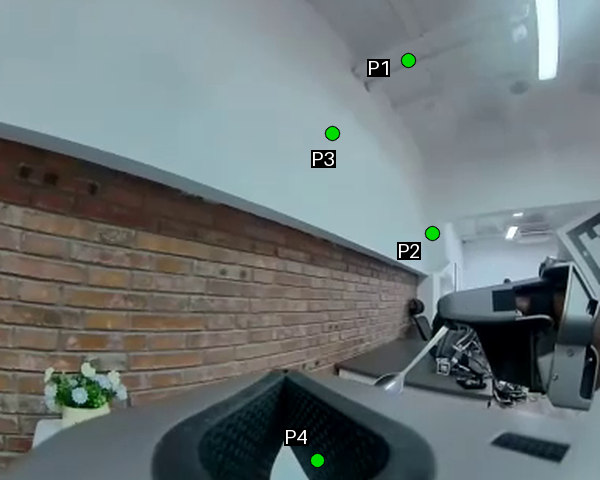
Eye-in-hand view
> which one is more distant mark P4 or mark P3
mark P3
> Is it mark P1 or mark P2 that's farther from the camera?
mark P2
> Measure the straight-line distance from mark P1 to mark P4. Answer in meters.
around 2.09 m
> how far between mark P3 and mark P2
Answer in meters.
around 2.06 m
